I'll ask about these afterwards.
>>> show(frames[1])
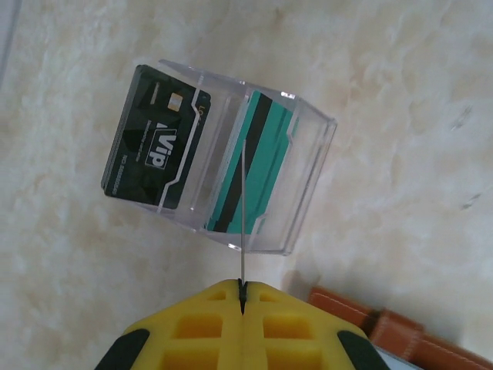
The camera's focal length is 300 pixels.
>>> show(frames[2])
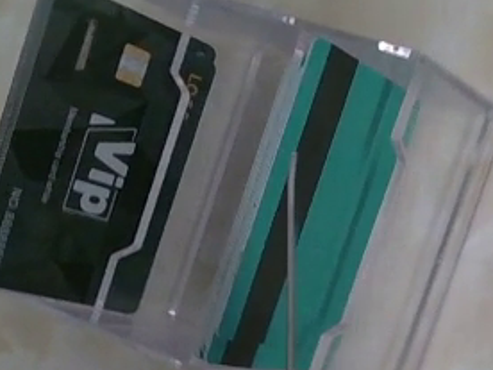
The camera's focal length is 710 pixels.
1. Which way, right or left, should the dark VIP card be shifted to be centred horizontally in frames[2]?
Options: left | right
right
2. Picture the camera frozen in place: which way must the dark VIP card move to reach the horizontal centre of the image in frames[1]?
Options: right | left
right
